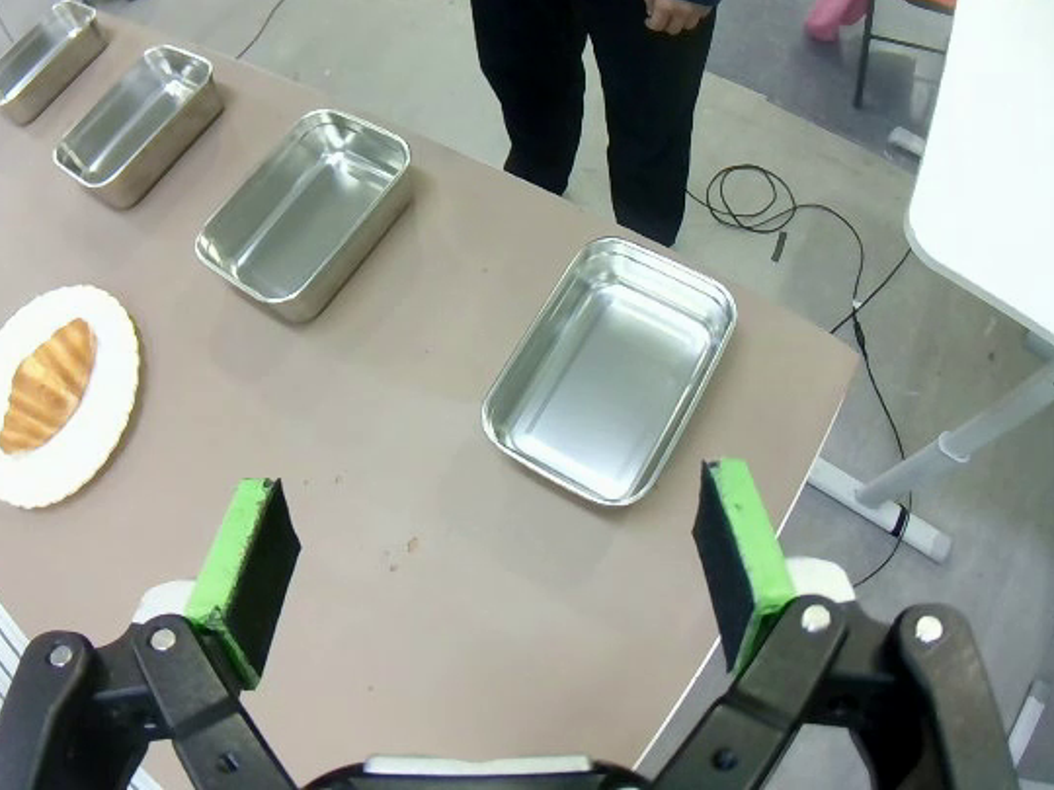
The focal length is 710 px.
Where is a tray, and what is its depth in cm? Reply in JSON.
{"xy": [609, 369], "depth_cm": 53.2}
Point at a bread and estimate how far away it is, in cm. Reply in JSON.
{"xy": [51, 381], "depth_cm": 55.5}
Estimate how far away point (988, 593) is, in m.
1.111
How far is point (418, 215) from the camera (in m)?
0.616
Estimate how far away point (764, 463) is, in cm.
48.4
